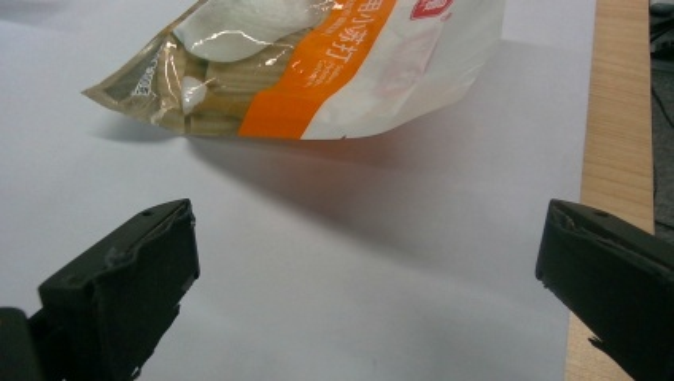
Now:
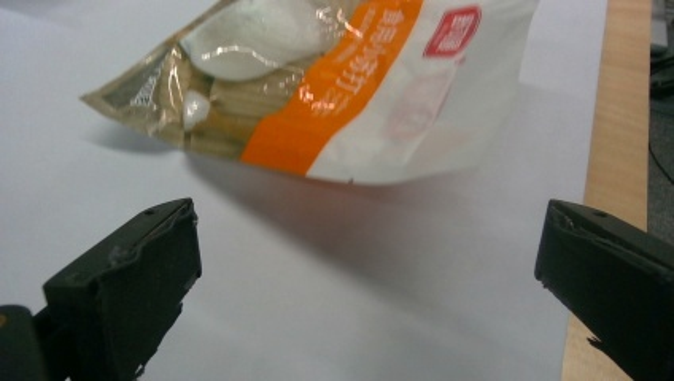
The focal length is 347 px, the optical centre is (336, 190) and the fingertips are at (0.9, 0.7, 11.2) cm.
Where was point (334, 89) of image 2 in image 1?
[325, 60]
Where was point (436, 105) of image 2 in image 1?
[424, 61]
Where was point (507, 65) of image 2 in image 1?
[495, 13]
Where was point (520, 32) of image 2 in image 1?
out of view
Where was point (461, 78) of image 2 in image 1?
[448, 33]
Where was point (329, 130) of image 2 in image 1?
[322, 97]
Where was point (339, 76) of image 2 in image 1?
[329, 47]
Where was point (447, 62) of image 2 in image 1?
[433, 20]
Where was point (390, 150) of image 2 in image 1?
[380, 106]
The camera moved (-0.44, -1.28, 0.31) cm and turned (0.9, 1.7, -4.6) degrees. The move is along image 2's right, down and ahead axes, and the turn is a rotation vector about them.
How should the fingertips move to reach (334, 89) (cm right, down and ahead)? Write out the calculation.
In image 1: (325, 60)
Lens distortion: small
Without the rotation = (325, 60) rotated by (-0.9, -1.7, 4.6) degrees = (325, 65)
Disparity in y = 65 - 89 = -24 px
Pixels from centre = 65 - 190 = -125 px
Depth = (focal length × move down - pixels from centre × move ahead) / disparity = (347 × (-1.28) - (-125) × 0.31) / (-24) = (-444.16 - (-38.75)) / (-24) = -405.41 / (-24) = 16.9 cm
Right of the camera = (x - centre x) × depth / focal length = (334 - 336) × 16.9 / 347 = -0.1 cm
Down from the camera = (y - centre y) × depth / focal length = (89 - 190) × 16.9 / 347 = -4.9 cm
Offset = (right, down, depth) - fingertips = (-0.1, -4.9, 16.9) - (0.9, 0.7, 11.2) = (-1.0, -5.6, 5.7) cm
Is that point where the fingertips would close? no
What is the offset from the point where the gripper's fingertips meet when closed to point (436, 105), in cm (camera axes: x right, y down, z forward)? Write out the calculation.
In image 1: (424, 61)
Lens distortion: small
Without the rotation = (424, 61) rotated by (-0.9, -1.7, 4.6) degrees = (422, 75)
Disparity in y = 75 - 105 = -30 px
Pixels from centre = 75 - 190 = -115 px
Depth = (focal length × move down - pixels from centre × move ahead) / disparity = (347 × (-1.28) - (-115) × 0.31) / (-30) = (-444.16 - (-35.65)) / (-30) = -408.51 / (-30) = 13.6 cm
Right of the camera = (x - centre x) × depth / focal length = (436 - 336) × 13.6 / 347 = 3.9 cm
Down from the camera = (y - centre y) × depth / focal length = (105 - 190) × 13.6 / 347 = -3.3 cm
Offset = (right, down, depth) - fingertips = (3.9, -3.3, 13.6) - (0.9, 0.7, 11.2) = (3.0, -4.0, 2.4) cm
Is that point where the fingertips would close? no
